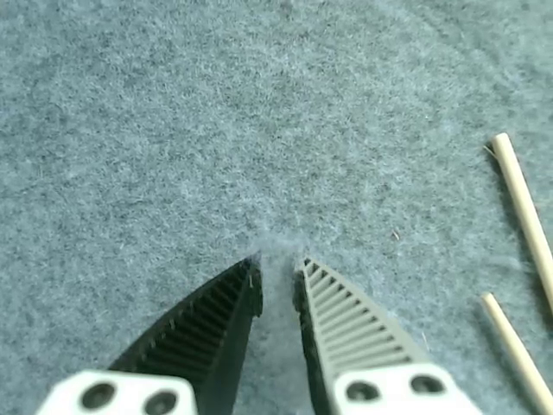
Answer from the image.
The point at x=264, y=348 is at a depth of 15.1 centimeters.
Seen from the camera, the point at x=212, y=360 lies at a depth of 8.8 centimeters.
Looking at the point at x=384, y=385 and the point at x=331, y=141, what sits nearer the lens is the point at x=384, y=385.
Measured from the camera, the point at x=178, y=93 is 15.9 centimeters away.
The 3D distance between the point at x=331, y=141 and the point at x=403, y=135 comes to 2.8 centimeters.
